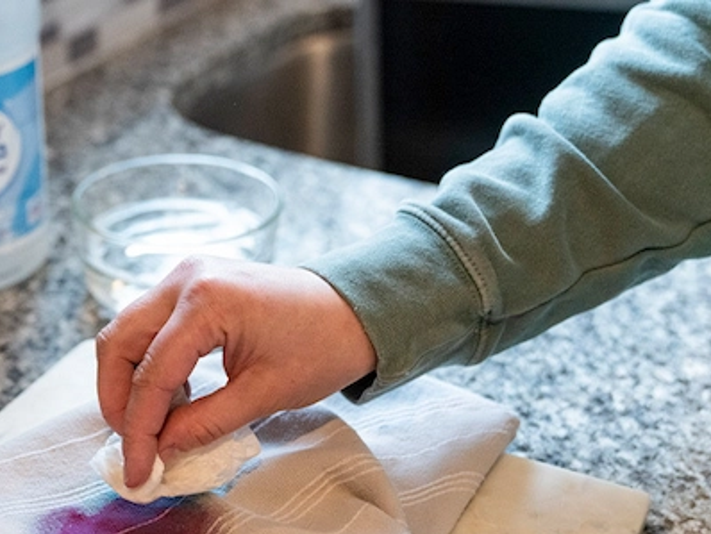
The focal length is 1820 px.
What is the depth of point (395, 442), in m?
0.80
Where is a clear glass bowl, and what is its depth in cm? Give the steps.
Location: (168, 220)
Endpoints: (77, 241), (279, 191)
Size in the image = √((279 - 77)² + (241 - 191)²) = 208 px
Physical size ≈ 11.7 cm
Depth = focal length × physical size / size in the image = 1820 × 11.7 / 208 = 102.4 cm
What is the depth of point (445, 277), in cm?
76.8
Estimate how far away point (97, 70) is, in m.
1.24
